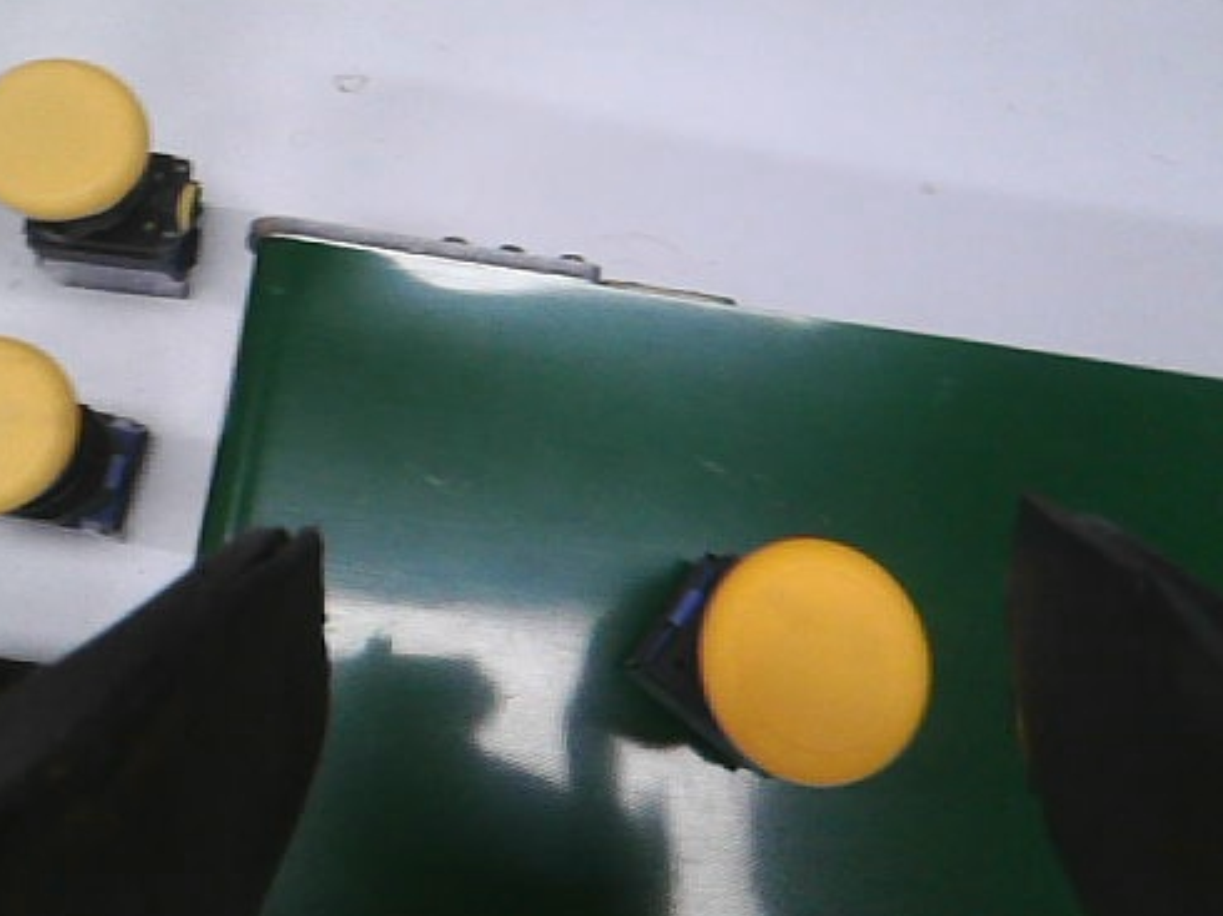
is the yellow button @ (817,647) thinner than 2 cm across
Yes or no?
No.
